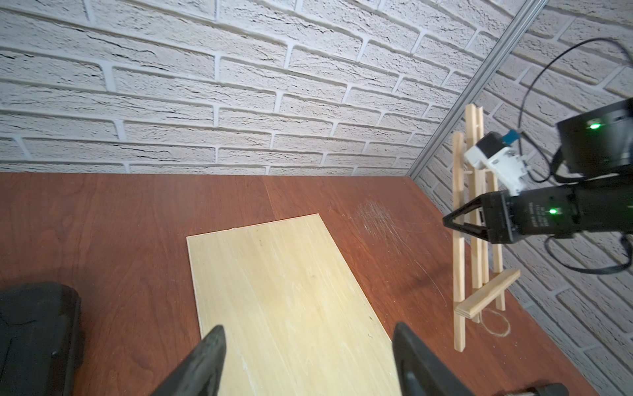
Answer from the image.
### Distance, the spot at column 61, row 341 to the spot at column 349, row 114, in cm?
Looks like 63.9 cm.

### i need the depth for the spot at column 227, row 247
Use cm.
The depth is 44.0 cm.

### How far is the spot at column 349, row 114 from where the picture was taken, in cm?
60.8 cm from the camera.

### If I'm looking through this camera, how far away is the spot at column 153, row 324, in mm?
Somewhere near 323 mm.

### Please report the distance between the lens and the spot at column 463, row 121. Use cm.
73.2 cm, roughly.

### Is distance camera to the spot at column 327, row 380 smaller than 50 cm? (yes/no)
yes

